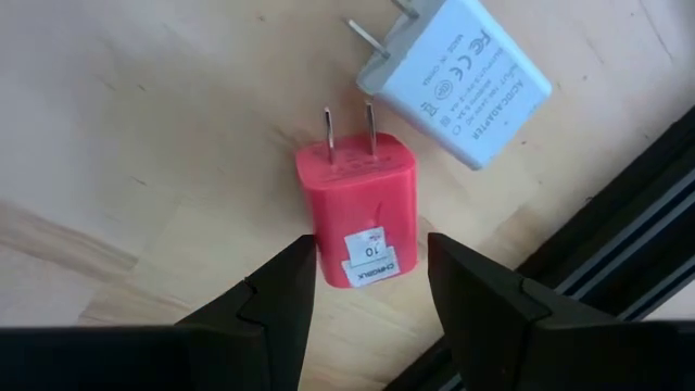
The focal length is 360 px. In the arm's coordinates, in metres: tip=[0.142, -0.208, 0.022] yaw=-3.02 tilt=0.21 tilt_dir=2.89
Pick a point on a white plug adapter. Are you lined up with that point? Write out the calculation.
White plug adapter: pixel (456, 75)
Going straight down, the gripper lands at: (377, 250)
Offset right in the picture ≈ 0.023 m
Offset up in the picture ≈ 0.051 m
Picture right, in the arm's axes = (cos(yaw), sin(yaw)) = (cos(-3.02), sin(-3.02)) = (-0.993, -0.121)
Picture up, in the arm's axes = (-sin(yaw), cos(yaw)) = (0.121, -0.993)
Move = offset right × picture right + offset up × picture up = 0.023 × (-0.993, -0.121) + 0.051 × (0.121, -0.993) = (-0.017, -0.053) m
Target = tip + move = (0.142, -0.208) + (-0.017, -0.053) = (0.125, -0.261) m
Length of the move = √((-0.017)² + (-0.053)²) = 0.056 m
Lined up (within 0.02 m)? 0.056 ≥ 0.02, so no
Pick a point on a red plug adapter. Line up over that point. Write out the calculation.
Red plug adapter: pixel (358, 196)
Going straight down, the gripper lands at: (377, 250)
Offset right in the picture ≈ -0.006 m
Offset up in the picture ≈ 0.018 m
Picture right, in the arm's axes = (cos(yaw), sin(yaw)) = (cos(-3.02), sin(-3.02)) = (-0.993, -0.121)
Picture up, in the arm's axes = (-sin(yaw), cos(yaw)) = (0.121, -0.993)
Move = offset right × picture right + offset up × picture up = -0.006 × (-0.993, -0.121) + 0.018 × (0.121, -0.993) = (0.008, -0.017) m
Target = tip + move = (0.142, -0.208) + (0.008, -0.017) = (0.150, -0.225) m
Length of the move = √(0.008² + (-0.017)²) = 0.019 m
Lined up already (within 0.02 m)? 0.019 < 0.02, so yes
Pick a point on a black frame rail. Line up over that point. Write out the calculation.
Black frame rail: pixel (608, 250)
Going straight down, the gripper lands at: (377, 250)
Offset right in the picture ≈ 0.113 m
Offset up in the picture ≈ -0.027 m
Picture right, in the arm's axes = (cos(yaw), sin(yaw)) = (cos(-3.02), sin(-3.02)) = (-0.993, -0.121)
Picture up, in the arm's axes = (-sin(yaw), cos(yaw)) = (0.121, -0.993)
Move = offset right × picture right + offset up × picture up = 0.113 × (-0.993, -0.121) + (-0.027) × (0.121, -0.993) = (-0.115, 0.013) m
Target = tip + move = (0.142, -0.208) + (-0.115, 0.013) = (0.027, -0.195) m
Length of the move = √((-0.115)² + 0.013²) = 0.116 m
Lined up already (within 0.02 m)? 0.116 ≥ 0.02, so no
